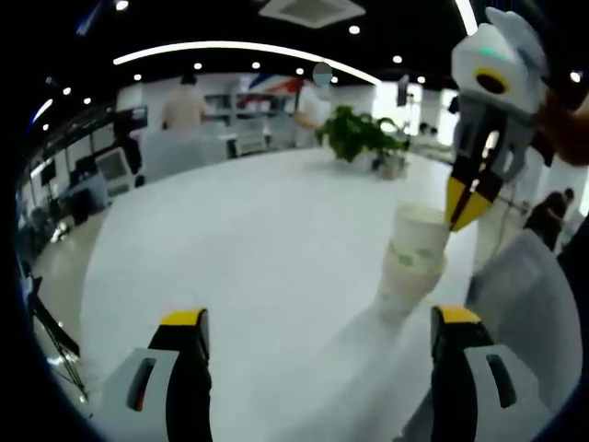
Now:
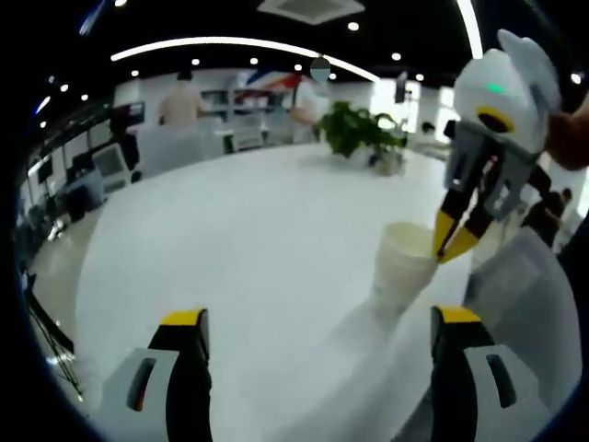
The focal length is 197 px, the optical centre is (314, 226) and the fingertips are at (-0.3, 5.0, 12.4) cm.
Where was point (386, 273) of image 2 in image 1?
[392, 277]
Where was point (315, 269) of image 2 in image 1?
[320, 274]
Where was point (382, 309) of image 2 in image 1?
[387, 314]
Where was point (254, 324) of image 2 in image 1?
[258, 327]
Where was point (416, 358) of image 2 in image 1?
[418, 360]
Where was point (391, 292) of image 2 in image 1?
[397, 297]
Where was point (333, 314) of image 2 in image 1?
[338, 318]
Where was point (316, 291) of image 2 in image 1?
[321, 296]
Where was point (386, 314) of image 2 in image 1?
[391, 318]
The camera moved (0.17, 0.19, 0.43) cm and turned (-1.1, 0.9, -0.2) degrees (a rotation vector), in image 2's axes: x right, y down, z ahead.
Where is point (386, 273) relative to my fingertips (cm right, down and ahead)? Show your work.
In image 1: (392, 277)
Lens distortion: small
Without the rotation = (392, 277) rotated by (1.1, -0.9, 0.2) degrees = (388, 273)
Shift in x = 388 - 386 = 2 px, too small to triangulate
Depth ~ 19.1 cm
Right of the camera ~ 7.5 cm
Down from the camera ~ 4.8 cm
From the fingertips = (right, down, depth) - fingertips = (7.5, 4.8, 19.1) - (-0.3, 5.0, 12.4) = (7.8, -0.2, 6.7) cm
Would the fingertips close on that exact spot? no
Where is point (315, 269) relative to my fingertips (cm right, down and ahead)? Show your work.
In image 1: (320, 274)
Lens distortion: small
Without the rotation = (320, 274) rotated by (1.1, -0.9, 0.2) degrees = (317, 270)
Shift in x = 317 - 315 = 2 px, too small to triangulate
Depth ~ 31.0 cm
Right of the camera = (x - centre x) * depth / focal length = (315 - 314) * 31.0 / 197 = 0.2 cm
Down from the camera = (y - centre y) * depth / focal length = (269 - 226) * 31.0 / 197 = 6.8 cm
From the fingertips = (right, down, depth) - fingertips = (0.2, 6.8, 31.0) - (-0.3, 5.0, 12.4) = (0.5, 1.8, 18.6) cm
Would the fingertips close on that exact spot? no
